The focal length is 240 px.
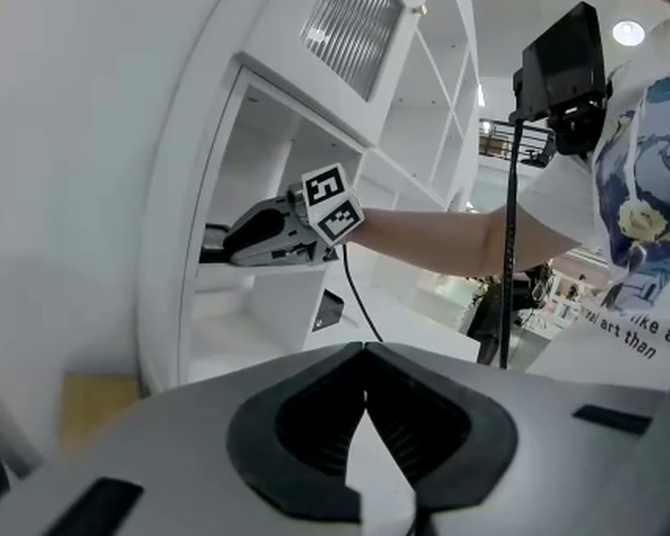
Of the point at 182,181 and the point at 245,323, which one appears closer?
the point at 182,181

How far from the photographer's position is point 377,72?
0.328 m

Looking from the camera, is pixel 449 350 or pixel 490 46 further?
pixel 490 46

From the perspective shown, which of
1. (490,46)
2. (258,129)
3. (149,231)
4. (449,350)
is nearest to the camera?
(149,231)

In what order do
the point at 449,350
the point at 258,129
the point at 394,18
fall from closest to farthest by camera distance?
1. the point at 394,18
2. the point at 258,129
3. the point at 449,350

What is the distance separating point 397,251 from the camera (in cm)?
36.6

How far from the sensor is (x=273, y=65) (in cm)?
20.6

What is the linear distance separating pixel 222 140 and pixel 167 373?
32.3 centimetres

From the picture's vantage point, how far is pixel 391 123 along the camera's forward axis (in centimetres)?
74.8

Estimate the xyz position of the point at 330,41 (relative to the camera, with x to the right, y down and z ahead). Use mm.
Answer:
(-18, -313, 241)

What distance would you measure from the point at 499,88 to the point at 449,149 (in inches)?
180.29

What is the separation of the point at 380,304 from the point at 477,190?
158.81 inches

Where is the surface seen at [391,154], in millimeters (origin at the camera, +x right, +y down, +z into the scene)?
(198, -408, 766)

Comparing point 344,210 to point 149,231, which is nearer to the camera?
point 149,231

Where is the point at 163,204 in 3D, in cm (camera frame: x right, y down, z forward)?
(-18.2, -6.0, 22.1)

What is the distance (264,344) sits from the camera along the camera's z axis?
0.566m

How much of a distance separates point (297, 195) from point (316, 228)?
0.064 metres

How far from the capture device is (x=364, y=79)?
317 millimetres

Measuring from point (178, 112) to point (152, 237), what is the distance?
13.2 cm

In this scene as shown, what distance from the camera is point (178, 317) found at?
28.5 centimetres

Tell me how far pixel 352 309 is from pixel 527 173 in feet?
13.616

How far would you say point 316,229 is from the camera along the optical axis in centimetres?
30.3

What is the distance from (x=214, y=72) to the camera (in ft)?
0.607
